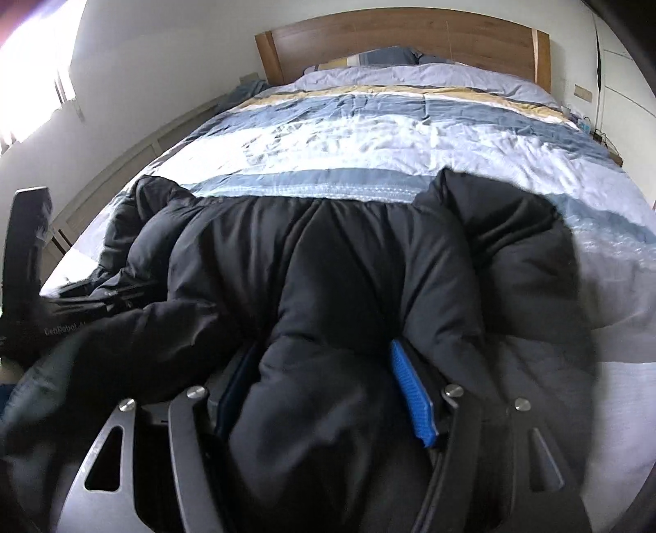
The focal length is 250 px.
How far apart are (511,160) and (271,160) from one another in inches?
17.58

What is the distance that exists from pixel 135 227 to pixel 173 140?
156.4 cm

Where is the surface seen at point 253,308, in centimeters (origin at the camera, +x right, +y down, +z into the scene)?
(-3.5, 1.5, 11.9)

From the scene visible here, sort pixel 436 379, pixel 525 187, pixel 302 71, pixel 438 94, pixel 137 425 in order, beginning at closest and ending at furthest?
pixel 137 425, pixel 436 379, pixel 525 187, pixel 438 94, pixel 302 71

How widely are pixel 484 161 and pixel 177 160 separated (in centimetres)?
83.5

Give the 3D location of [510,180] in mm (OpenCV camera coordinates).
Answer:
(273, -141, 274)

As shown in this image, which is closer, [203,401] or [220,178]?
[203,401]

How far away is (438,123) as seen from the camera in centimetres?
46.3

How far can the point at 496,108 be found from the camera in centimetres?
55.7

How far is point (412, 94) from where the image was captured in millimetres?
717

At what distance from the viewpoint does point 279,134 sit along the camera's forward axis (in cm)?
55.1

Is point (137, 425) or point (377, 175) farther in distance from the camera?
point (377, 175)

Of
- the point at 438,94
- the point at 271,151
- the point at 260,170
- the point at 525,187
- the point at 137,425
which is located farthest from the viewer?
the point at 438,94

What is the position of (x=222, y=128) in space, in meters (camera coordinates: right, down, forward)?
(-0.397, -0.579, 0.801)

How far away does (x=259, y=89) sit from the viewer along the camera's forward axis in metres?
1.220

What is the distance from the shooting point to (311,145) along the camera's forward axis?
0.455 meters

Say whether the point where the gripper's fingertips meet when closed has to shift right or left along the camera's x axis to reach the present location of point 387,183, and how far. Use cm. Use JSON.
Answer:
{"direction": "right", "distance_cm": 8.4}

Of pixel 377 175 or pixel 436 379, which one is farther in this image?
pixel 377 175

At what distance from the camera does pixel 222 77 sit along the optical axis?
1.390 m

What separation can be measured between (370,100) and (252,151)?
0.471 metres

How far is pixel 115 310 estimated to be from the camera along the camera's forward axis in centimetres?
11.9

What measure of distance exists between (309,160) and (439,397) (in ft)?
1.394

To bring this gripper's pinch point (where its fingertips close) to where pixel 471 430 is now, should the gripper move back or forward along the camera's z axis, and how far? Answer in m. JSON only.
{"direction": "back", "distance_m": 0.078}

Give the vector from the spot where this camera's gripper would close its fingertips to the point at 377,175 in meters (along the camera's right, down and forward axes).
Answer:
(0.075, -0.182, 0.207)

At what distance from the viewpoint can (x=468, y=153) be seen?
34.3cm

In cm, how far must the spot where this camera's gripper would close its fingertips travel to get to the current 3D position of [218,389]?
6.7

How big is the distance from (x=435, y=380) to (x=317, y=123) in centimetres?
64.9
